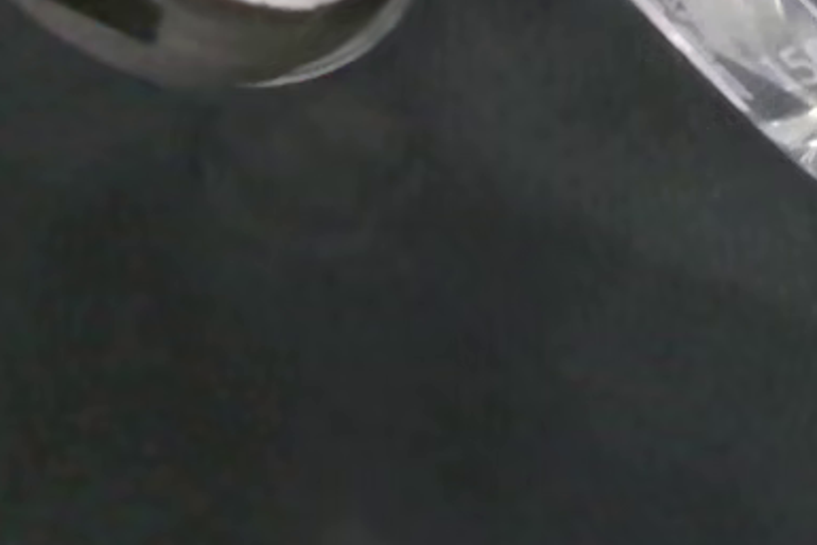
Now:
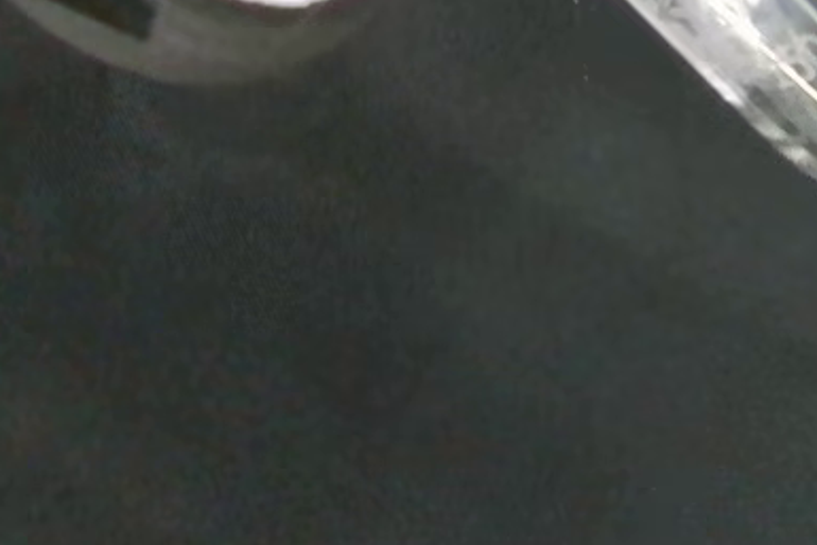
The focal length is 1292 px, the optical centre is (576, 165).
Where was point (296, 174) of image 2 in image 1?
[393, 247]
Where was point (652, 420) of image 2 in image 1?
[811, 482]
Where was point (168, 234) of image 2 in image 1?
[267, 319]
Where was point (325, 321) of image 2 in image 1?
[437, 398]
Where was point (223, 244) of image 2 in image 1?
[324, 326]
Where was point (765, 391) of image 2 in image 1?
out of view
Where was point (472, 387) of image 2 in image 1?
[602, 458]
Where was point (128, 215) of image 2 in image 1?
[224, 303]
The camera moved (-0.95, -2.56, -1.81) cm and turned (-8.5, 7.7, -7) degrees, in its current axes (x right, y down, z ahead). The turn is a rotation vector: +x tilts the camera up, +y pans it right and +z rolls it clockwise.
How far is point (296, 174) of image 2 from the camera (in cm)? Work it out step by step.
Match in image 1: (393, 247)
Lens distortion: small
Without the rotation = (393, 247) rotated by (8.5, -7.7, 7) degrees = (214, 20)
Disparity in y = 20 - 174 = -154 px
Pixels from centre = 20 - 165 = -145 px
Depth = (focal length × move down - pixels from centre × move ahead) / disparity = (1292 × (-2.56) - (-145) × (-1.81)) / (-154) = (-3307.52 - 262.45) / (-154) = -3569.97 / (-154) = 23.2 cm
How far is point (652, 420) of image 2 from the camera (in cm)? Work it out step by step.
Match in image 1: (811, 482)
Lens distortion: small
Without the rotation = (811, 482) rotated by (8.5, -7.7, 7) degrees = (604, 297)
Disparity in y = 297 - 420 = -123 px
Pixels from centre = 297 - 165 = 132 px
Depth = (focal length × move down - pixels from centre × move ahead) / disparity = (1292 × (-2.56) - 132 × (-1.81)) / (-123) = (-3307.52 - (-238.92)) / (-123) = -3068.6 / (-123) = 24.9 cm
